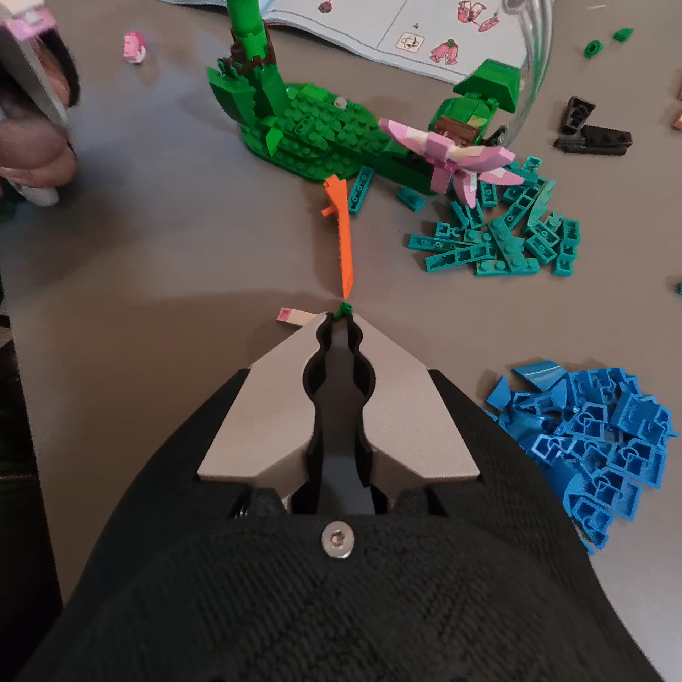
**how far is the surface at x=402, y=390 from the instruction booklet @ x=387, y=33 in real life
a) 26.1 cm
b) 45.2 cm**
a

**i need the depth for the surface at x=370, y=118
a) 3.1 cm
b) 18.4 cm
c) 5.6 cm
d) 10.2 cm**
b

**Looking at this photo, what's the depth of the instruction booklet @ x=387, y=33?
a) 7.8 cm
b) 12.6 cm
c) 20.3 cm
d) 4.8 cm**
c

**How far is it from the surface at x=452, y=369 over to the surface at x=370, y=118?
a) 16.7 cm
b) 28.8 cm**
a

**Is the distance from the camera to the surface at x=452, y=369 greater than the distance to the surface at x=274, y=408?
a) No
b) Yes**
b

**Order the surface at x=104, y=9 and the surface at x=546, y=134 by distance to the camera: which is closest?
a) the surface at x=104, y=9
b) the surface at x=546, y=134**
b

**Tell me how far it is between the surface at x=546, y=134 and the surface at x=246, y=294.
a) 46.9 cm
b) 31.0 cm
c) 20.5 cm
d) 70.8 cm**
c

